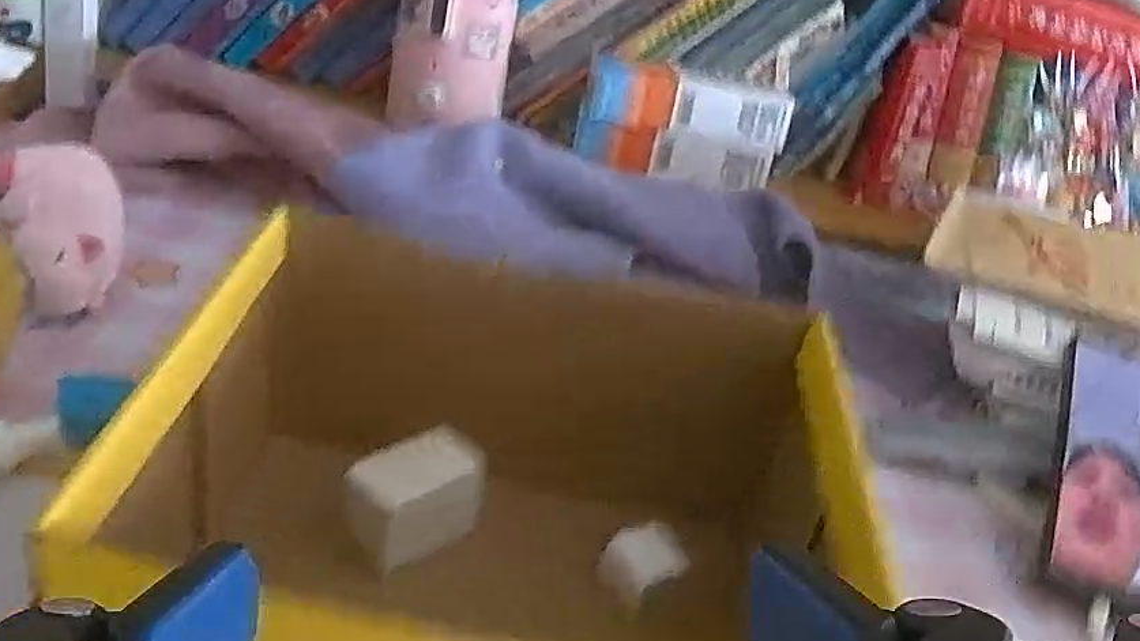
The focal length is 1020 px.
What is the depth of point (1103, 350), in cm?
50.7
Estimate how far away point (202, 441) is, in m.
0.364
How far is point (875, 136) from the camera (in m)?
0.752
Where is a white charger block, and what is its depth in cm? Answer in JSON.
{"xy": [412, 493], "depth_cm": 39.7}
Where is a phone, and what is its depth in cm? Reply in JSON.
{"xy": [1109, 530], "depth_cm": 44.5}
